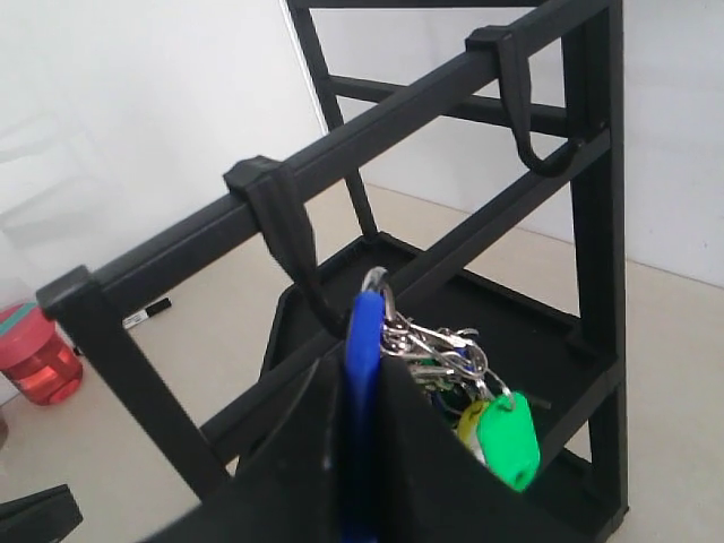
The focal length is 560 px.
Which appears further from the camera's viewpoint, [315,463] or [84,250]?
[84,250]

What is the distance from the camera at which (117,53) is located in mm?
717

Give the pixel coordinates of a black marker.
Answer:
[147,313]

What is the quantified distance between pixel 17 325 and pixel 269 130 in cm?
45.1

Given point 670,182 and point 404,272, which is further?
point 670,182

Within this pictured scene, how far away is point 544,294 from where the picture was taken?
2.061ft

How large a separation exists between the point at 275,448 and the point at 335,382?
22mm

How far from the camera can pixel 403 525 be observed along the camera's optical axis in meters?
0.064

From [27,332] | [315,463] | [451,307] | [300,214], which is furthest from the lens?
[27,332]

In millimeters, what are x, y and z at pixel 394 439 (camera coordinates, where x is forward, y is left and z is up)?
(83, -5, -29)

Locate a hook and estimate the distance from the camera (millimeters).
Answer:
(284, 225), 160 millimeters

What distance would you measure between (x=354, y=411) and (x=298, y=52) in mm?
870

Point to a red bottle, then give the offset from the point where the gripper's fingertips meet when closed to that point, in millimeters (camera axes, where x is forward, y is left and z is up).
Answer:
(33, 351), offset (531, 378, -88)

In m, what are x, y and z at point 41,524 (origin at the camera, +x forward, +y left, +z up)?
(0.323, 0.184, -0.159)

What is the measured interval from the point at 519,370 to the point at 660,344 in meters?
0.273

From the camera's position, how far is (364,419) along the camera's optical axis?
0.096 metres

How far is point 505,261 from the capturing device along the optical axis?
0.692 metres

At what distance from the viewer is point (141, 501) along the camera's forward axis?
0.553 metres

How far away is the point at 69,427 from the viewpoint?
0.670 metres

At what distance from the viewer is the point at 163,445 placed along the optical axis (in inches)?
6.36
